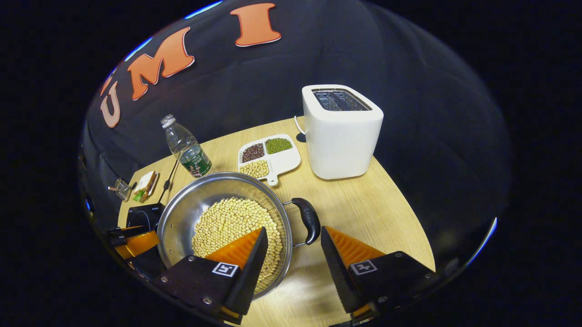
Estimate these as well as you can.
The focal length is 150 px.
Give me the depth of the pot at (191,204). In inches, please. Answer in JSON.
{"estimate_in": 9.0}
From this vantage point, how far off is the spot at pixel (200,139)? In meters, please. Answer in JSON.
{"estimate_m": 0.517}
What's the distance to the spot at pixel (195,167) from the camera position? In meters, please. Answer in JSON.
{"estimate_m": 0.235}
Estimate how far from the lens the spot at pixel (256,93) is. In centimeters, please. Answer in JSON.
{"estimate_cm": 42.4}
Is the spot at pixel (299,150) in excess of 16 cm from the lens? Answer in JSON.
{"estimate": true}
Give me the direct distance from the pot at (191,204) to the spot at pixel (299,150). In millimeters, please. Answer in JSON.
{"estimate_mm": 250}
